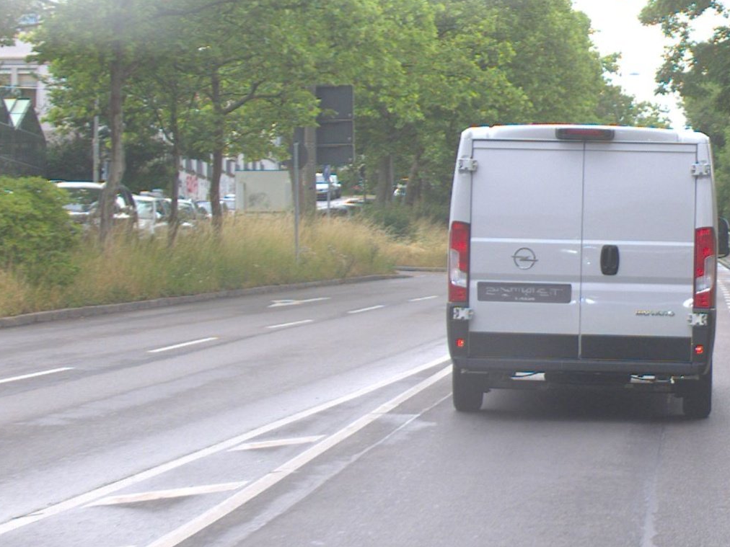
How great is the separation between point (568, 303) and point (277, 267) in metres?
32.1

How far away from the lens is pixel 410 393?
66.5 feet

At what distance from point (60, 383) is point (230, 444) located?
5792 mm

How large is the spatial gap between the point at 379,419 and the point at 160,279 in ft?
79.5

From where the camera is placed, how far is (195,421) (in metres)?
17.5

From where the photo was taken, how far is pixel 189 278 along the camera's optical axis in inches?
1687

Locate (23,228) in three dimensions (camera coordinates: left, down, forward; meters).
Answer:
(4.99, -0.65, 36.37)

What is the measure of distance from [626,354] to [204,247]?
1136 inches

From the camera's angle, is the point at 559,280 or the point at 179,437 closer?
the point at 179,437

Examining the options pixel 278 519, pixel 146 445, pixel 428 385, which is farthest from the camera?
pixel 428 385

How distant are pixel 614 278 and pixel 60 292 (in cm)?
1908

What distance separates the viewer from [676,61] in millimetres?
61309

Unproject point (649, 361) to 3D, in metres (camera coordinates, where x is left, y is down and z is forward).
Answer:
(-2.06, 0.63, 17.81)

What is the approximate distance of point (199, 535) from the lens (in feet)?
37.6

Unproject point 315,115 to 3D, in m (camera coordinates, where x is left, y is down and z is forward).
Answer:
(1.02, -3.27, 51.42)

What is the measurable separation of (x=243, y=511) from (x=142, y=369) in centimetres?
1141

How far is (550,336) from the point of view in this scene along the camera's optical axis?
58.8ft

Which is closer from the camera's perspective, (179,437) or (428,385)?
(179,437)

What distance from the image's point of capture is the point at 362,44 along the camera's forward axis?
50372mm

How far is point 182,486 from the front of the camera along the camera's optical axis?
13.4m

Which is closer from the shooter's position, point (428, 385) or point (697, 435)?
point (697, 435)

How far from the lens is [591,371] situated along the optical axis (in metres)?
18.0

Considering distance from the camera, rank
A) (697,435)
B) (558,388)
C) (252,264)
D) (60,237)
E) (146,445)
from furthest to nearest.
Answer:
(252,264)
(60,237)
(558,388)
(697,435)
(146,445)
